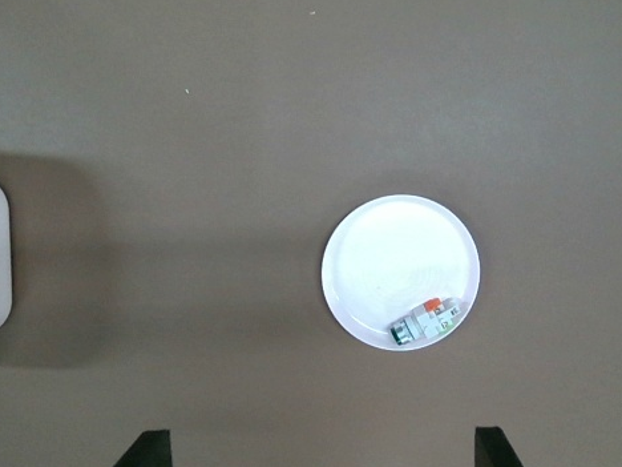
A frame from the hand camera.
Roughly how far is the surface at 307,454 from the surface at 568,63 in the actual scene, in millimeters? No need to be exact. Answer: About 565 mm
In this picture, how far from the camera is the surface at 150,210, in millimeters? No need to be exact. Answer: About 628 mm
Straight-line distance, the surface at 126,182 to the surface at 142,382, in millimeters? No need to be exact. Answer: About 246 mm
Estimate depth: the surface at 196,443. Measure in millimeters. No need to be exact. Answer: About 657 mm
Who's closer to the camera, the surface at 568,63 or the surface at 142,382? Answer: The surface at 568,63
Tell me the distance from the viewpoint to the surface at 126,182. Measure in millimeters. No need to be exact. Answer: About 626 mm
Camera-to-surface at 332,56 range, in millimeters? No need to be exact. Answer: About 588 mm
